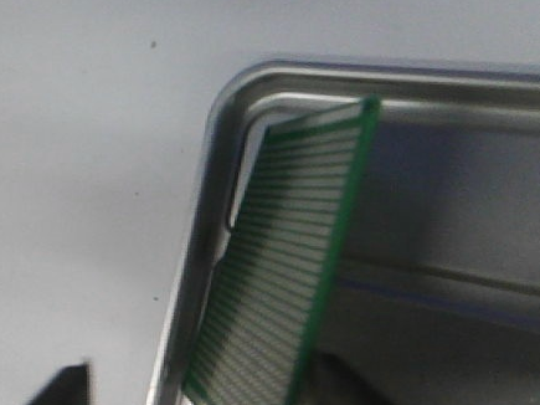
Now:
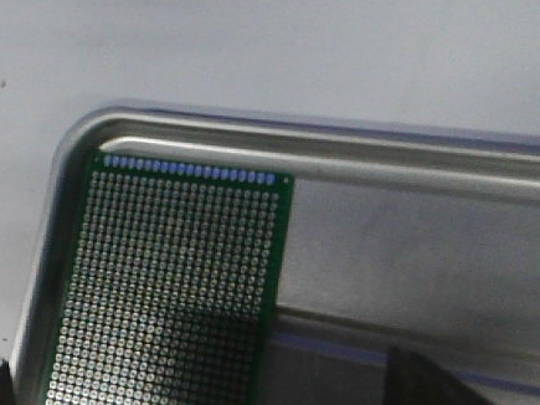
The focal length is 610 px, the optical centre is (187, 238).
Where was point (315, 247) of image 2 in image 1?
[498, 208]
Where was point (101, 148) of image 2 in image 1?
[256, 106]
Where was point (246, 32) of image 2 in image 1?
out of view
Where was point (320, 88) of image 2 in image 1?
[506, 33]
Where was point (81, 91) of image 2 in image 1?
[233, 47]
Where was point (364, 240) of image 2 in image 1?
out of view
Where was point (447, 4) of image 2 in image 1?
out of view
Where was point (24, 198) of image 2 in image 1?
[173, 158]
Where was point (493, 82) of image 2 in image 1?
out of view
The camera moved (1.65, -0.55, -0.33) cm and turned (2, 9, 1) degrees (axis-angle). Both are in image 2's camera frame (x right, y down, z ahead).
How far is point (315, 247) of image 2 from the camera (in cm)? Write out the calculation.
Same point in image 1: (498, 208)
Lens distortion: small
With the camera's turn undone = (498, 208) rotated by (-2, -9, -1) degrees = (385, 226)
Parallax in x = 385 - 315 = 70 px
Pixels from centre = 385 - 187 = 198 px
Depth = (focal length · move right - pixels from centre · move ahead) / parallax = (610 · 1.65 - 198 · (-0.33)) / 70 = (1006.5 - (-65.34)) / 70 = 1071.84 / 70 = 15.3 cm
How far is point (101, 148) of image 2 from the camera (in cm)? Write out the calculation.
Same point in image 1: (256, 106)
Lens distortion: small
With the camera's turn undone = (256, 106) rotated by (-2, -9, -1) degrees = (158, 128)
Parallax in x = 158 - 101 = 57 px
Pixels from centre = 158 - 187 = -29 px
Depth = (focal length · move right - pixels from centre · move ahead) / parallax = (610 · 1.65 - (-29) · (-0.33)) / 57 = (1006.5 - 9.57) / 57 = 996.93 / 57 = 17.5 cm
